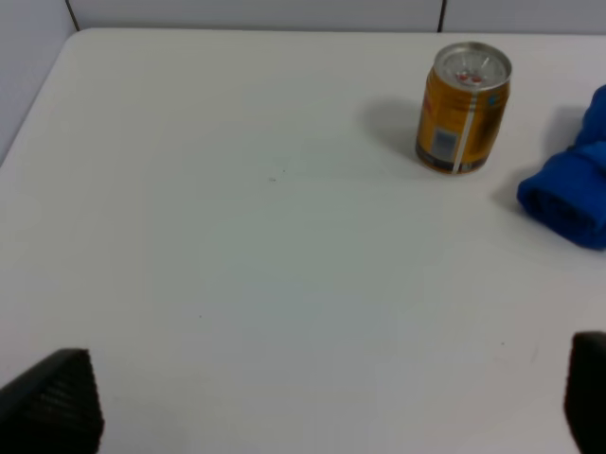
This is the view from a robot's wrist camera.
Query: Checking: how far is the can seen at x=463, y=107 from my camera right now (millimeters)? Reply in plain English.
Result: The can seen at x=463, y=107 is at a depth of 449 mm.
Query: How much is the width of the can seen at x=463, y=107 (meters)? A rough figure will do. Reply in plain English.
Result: To grasp the can seen at x=463, y=107, the gripper must open about 0.06 m.
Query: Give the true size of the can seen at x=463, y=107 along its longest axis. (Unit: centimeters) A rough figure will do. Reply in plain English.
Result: Physically, the can seen at x=463, y=107 is about 11 cm in length.
